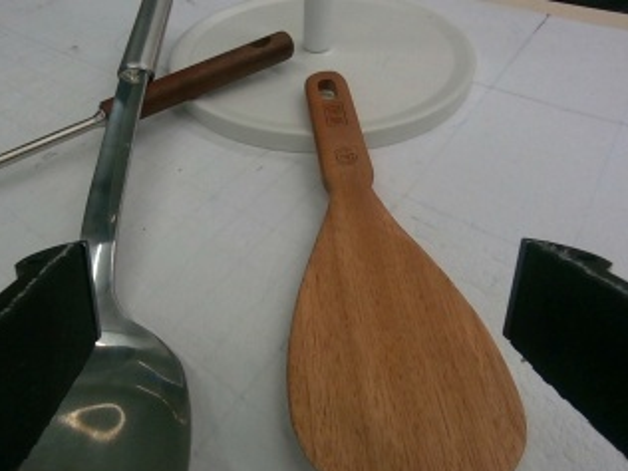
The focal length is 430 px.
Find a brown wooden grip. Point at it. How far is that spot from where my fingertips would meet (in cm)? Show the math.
Where the fingertips would meet: at (289, 262), depth ~ 11.2 cm
Brown wooden grip: at (336, 132), depth ~ 22.1 cm
Forward = object depth - fingertip depth = 22.1 - 11.2 = 10.9 cm
Right of the fingertips ~ 3.3 cm
Down from the fingertips ~ -6.0 cm
Distance = sqrt(forward**2 + right**2 + down**2) = sqrt(10.9**2 + 3.3**2 + (-6.0)**2) = 12.9 cm
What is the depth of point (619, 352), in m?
0.07
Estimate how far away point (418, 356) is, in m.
0.15
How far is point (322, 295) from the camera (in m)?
0.17
